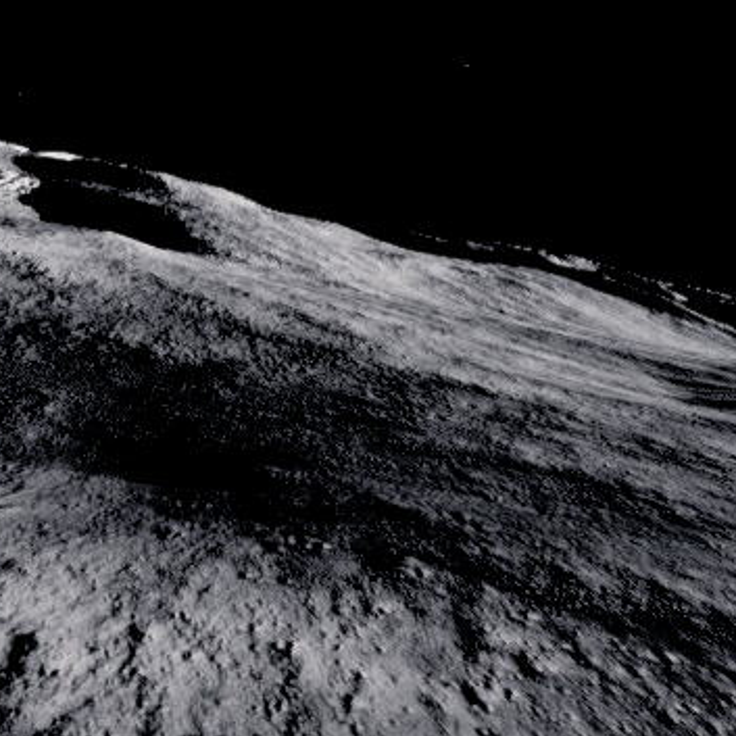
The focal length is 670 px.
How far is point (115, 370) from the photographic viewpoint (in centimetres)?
6123

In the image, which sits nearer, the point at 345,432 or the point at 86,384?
the point at 345,432

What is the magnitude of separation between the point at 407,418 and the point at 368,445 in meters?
9.47

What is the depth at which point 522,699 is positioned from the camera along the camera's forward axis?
16.7m

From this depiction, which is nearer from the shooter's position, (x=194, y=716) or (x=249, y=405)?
(x=194, y=716)

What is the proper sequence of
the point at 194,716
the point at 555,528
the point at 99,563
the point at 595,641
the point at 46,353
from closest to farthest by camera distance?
1. the point at 194,716
2. the point at 595,641
3. the point at 99,563
4. the point at 555,528
5. the point at 46,353

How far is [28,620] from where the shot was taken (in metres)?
18.7

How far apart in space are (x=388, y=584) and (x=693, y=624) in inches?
406

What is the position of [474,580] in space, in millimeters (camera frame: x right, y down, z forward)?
(3907, 7856, 24425)

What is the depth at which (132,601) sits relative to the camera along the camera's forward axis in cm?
2065

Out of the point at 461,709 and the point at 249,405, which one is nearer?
the point at 461,709

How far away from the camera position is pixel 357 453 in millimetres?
42465

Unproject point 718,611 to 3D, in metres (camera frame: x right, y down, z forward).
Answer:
(12.42, 8.70, 23.58)

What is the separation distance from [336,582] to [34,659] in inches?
393

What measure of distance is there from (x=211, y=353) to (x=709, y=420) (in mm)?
54280

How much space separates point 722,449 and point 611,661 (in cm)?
4292

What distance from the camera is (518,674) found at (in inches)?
706

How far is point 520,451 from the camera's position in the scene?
46068 mm

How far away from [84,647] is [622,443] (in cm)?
4456

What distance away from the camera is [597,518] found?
3349 centimetres

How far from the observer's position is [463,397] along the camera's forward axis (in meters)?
65.4

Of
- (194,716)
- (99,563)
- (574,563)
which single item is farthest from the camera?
(574,563)

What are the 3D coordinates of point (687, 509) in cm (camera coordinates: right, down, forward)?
(1746, 783, 3642)
